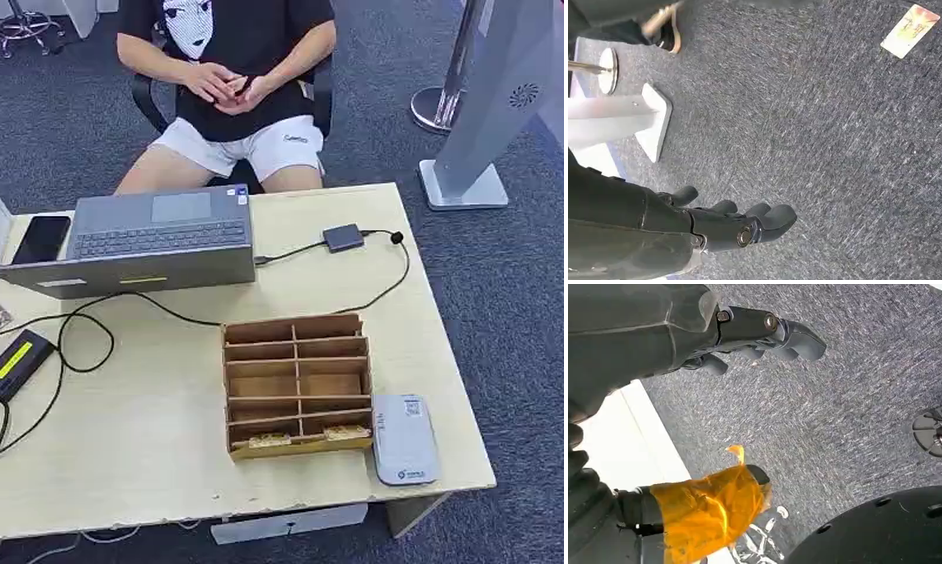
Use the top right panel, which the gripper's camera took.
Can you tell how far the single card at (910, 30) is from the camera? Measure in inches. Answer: 21.9 inches
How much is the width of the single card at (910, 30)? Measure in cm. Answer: 6.3 centimetres
